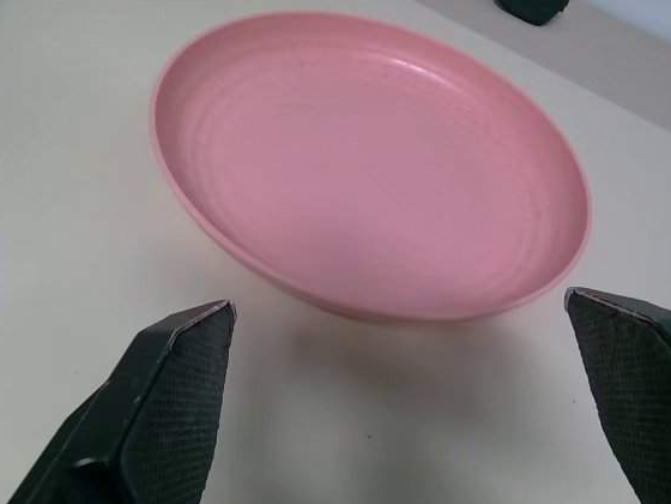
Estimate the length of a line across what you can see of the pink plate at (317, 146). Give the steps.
True size ≈ 18.7 cm
Edges: (161, 80), (577, 258)
Apparent size = √((577 - 161)² + (258 - 80)²) = 452 px
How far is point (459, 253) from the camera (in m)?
0.208
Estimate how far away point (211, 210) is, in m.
0.185
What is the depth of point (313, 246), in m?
0.188
